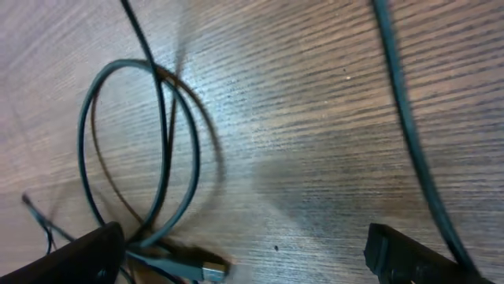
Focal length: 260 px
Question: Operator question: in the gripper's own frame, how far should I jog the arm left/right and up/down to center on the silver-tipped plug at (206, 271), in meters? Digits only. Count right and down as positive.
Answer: -0.026, 0.065

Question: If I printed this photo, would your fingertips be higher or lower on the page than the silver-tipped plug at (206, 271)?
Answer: Higher

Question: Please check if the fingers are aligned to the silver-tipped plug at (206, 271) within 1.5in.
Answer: No

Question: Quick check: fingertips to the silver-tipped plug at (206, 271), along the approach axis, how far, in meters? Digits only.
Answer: 0.036

